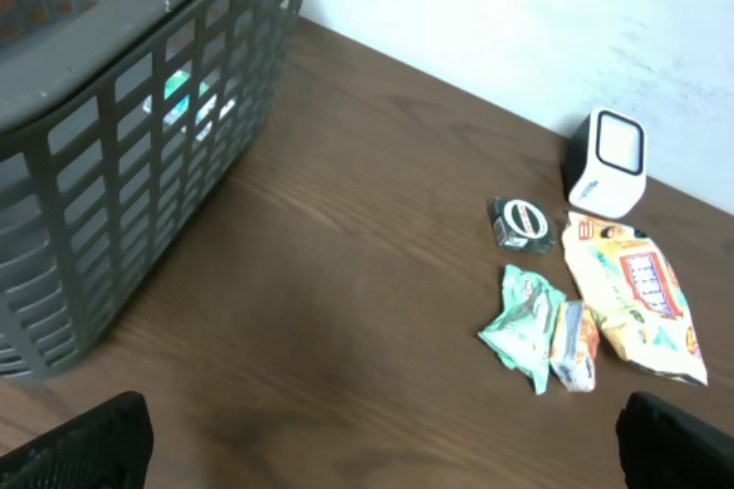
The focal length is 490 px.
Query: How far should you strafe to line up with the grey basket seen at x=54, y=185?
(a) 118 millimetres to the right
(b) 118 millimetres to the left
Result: (b) 118 millimetres to the left
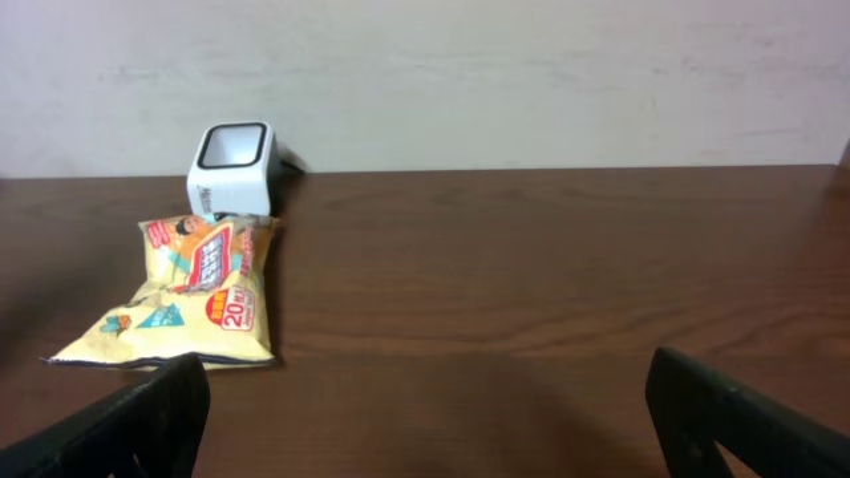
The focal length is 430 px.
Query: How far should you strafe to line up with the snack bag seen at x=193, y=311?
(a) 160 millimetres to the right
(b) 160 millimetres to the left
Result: (b) 160 millimetres to the left
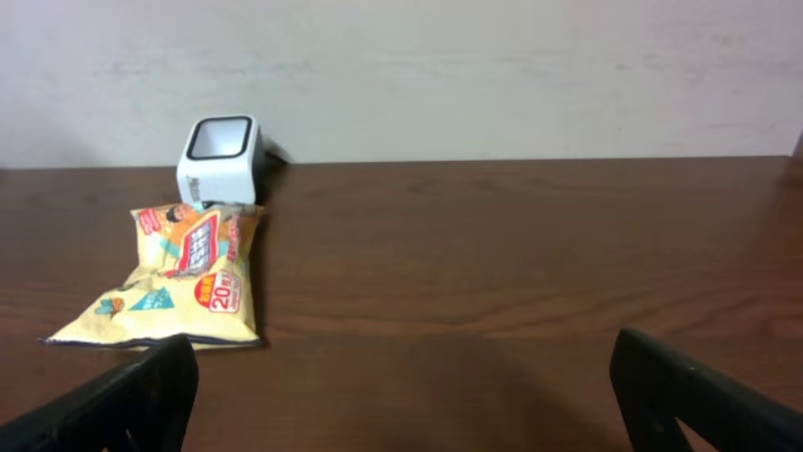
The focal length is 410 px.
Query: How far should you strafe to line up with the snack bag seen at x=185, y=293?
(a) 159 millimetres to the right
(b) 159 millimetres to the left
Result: (b) 159 millimetres to the left
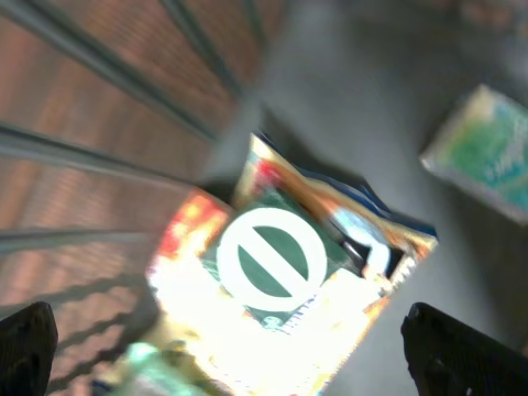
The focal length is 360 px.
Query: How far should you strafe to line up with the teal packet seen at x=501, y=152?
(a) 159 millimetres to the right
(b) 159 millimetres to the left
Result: (a) 159 millimetres to the right
